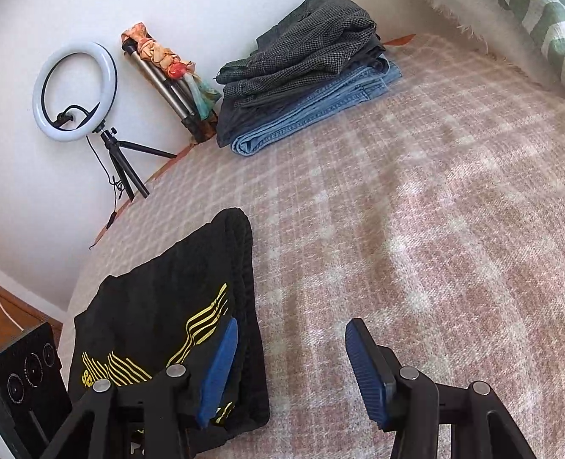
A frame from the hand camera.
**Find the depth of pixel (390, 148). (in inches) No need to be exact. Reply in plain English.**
Pixel (390, 148) lies at roughly 8 inches from the camera.

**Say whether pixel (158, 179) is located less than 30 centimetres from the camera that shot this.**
no

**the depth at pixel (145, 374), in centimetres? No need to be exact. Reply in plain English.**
In this image, the depth of pixel (145, 374) is roughly 21 centimetres.

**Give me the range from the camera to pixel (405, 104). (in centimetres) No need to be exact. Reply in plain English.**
The z-distance from the camera to pixel (405, 104) is 24 centimetres.

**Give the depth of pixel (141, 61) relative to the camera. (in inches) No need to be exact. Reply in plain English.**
The depth of pixel (141, 61) is 15 inches.

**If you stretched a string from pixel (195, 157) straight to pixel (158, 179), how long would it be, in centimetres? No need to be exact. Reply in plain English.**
A string stretched from pixel (195, 157) to pixel (158, 179) would measure 14 centimetres.

